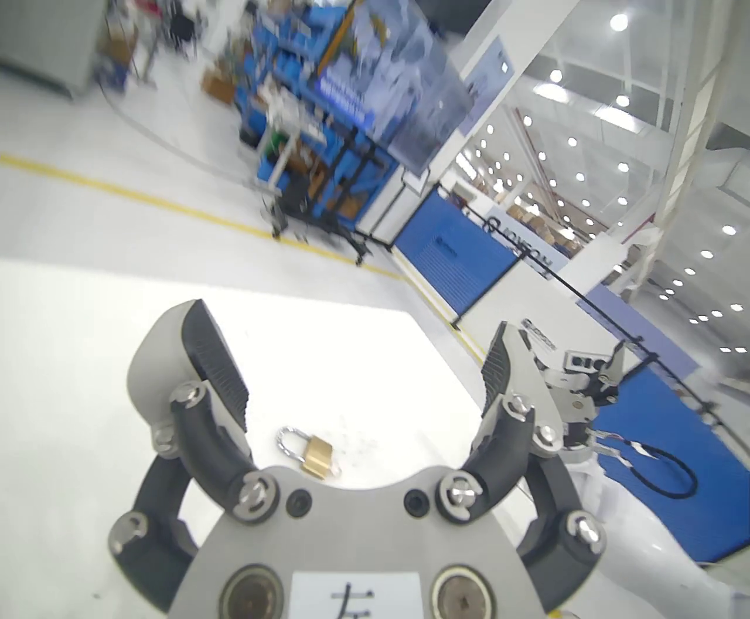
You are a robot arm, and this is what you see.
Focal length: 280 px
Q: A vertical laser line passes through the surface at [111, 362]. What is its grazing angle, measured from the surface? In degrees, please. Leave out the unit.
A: 90
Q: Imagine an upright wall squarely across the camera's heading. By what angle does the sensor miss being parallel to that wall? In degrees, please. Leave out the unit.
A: 25
